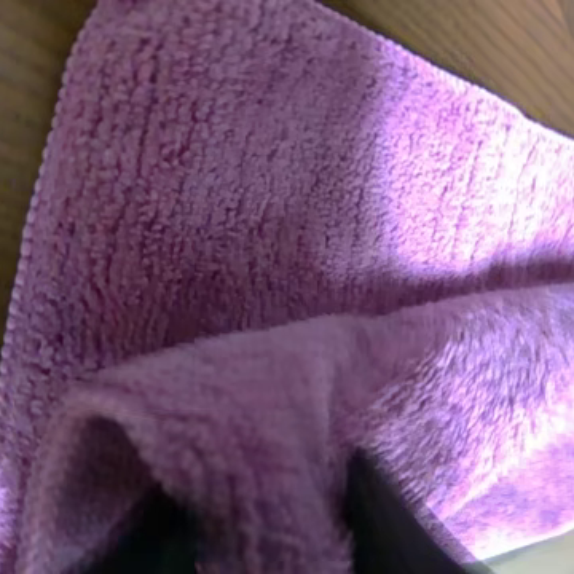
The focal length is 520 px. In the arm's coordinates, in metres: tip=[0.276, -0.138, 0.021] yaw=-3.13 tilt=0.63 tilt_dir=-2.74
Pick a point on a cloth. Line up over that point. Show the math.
Cloth: at (343, 265)
Spot straight below the gripper: (195, 405)
Offset right in the picture ≈ 0.040 m
Offset up in the picture ≈ 0.031 m
Picture right, in the arm's axes = (cos(yaw), sin(yaw)) = (cos(-3.13), sin(-3.13)) = (-1.000, -0.012)
Picture up, in the arm's axes = (-sin(yaw), cos(yaw)) = (0.012, -1.000)
Move = offset right · picture right + offset up · picture up = 0.040 · (-1.000, -0.012) + 0.031 · (0.012, -1.000) = (-0.040, -0.031) m
Goal = tip + move = (0.276, -0.138) + (-0.040, -0.031) = (0.236, -0.169) m
Length of the move = √((-0.040)² + (-0.031)²) = 0.051 m
Already lined up (within 0.02 m)? 0.051 ≥ 0.02, so no
